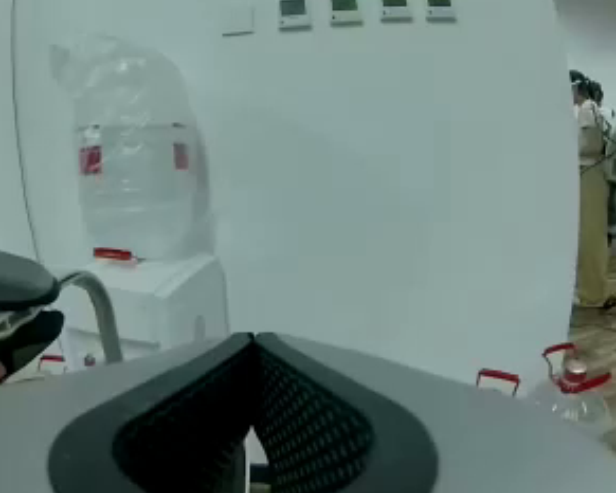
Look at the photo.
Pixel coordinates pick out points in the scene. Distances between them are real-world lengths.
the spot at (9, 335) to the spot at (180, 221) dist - 54.6 centimeters.
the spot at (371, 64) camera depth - 68.7 centimeters.
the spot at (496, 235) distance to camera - 78.4 centimeters.
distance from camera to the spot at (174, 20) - 65.2 centimeters.
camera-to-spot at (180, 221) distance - 64.5 centimeters.
